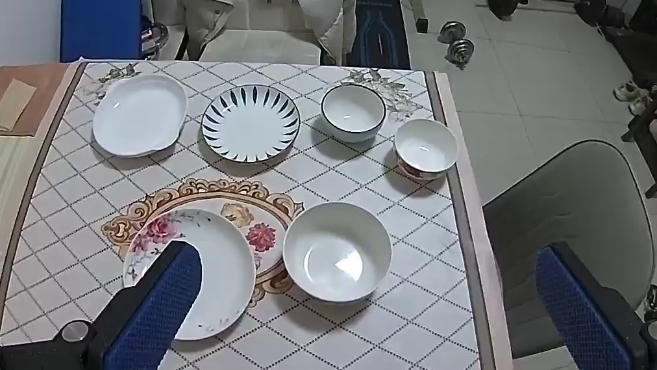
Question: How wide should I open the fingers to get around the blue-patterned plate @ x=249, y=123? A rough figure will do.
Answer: Approx. 186 mm.

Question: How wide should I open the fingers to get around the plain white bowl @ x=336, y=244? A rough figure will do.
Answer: Approx. 158 mm.

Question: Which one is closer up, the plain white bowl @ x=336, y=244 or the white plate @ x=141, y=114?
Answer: The plain white bowl.

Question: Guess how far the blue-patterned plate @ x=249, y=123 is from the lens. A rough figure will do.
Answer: Approx. 727 mm.

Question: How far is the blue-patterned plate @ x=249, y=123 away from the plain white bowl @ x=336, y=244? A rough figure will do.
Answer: Approx. 283 mm.

